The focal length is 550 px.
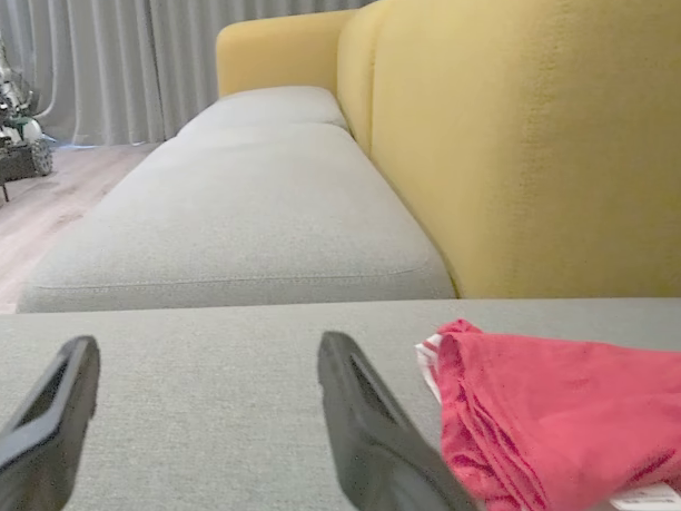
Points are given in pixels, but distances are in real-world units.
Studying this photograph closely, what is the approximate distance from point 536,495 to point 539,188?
415 millimetres

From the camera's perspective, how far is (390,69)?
1337mm

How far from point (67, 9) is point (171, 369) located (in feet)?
12.950

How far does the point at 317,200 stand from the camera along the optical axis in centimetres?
85.3

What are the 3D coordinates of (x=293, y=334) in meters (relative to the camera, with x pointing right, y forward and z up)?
(-0.037, 0.434, -0.062)

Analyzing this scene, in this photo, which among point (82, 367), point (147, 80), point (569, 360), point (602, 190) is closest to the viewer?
point (82, 367)

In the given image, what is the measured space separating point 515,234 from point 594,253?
7.4cm

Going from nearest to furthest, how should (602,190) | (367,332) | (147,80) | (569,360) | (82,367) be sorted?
(82,367), (569,360), (367,332), (602,190), (147,80)

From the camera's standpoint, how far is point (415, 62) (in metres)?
1.043

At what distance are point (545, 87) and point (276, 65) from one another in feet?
8.066

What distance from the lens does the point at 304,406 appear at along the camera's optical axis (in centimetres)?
33.5

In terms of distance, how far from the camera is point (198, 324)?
453 mm

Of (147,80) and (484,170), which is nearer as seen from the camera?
(484,170)

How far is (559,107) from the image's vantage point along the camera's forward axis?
582 mm

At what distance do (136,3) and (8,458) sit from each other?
4.038m

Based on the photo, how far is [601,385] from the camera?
30.7 cm

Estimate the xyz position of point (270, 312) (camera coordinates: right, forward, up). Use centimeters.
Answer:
(-6.0, 48.3, -5.0)

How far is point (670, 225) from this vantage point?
24.24 inches

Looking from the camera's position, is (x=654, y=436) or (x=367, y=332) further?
(x=367, y=332)

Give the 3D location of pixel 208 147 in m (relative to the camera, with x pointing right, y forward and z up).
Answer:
(-0.303, 1.272, 0.253)

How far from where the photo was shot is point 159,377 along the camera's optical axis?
1.177ft

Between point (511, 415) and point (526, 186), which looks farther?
point (526, 186)

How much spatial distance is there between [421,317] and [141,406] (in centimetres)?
24.2
